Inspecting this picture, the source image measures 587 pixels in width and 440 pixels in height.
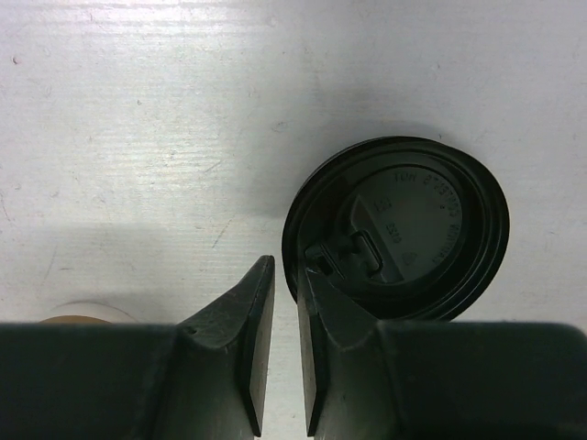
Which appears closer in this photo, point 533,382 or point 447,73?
point 533,382

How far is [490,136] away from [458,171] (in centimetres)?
2.2

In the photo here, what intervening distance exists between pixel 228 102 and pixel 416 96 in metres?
0.074

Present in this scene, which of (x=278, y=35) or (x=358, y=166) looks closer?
(x=278, y=35)

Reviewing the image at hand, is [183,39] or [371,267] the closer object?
[183,39]

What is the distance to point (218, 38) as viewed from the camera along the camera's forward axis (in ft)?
0.423

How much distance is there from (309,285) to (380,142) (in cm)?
7.1

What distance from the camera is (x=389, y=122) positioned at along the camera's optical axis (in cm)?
14.8

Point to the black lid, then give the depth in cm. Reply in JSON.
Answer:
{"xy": [413, 230], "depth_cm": 16.2}

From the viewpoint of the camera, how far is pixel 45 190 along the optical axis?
0.512ft

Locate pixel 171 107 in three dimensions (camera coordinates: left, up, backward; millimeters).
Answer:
(47, 43, -141)

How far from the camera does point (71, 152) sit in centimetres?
14.8

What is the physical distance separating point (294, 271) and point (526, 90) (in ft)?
0.396

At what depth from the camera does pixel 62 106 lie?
138 mm

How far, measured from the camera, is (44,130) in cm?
14.3

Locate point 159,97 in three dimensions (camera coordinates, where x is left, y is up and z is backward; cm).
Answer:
(5.1, 4.7, -13.8)

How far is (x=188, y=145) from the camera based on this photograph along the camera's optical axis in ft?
0.488

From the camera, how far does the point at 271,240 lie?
17.6 cm
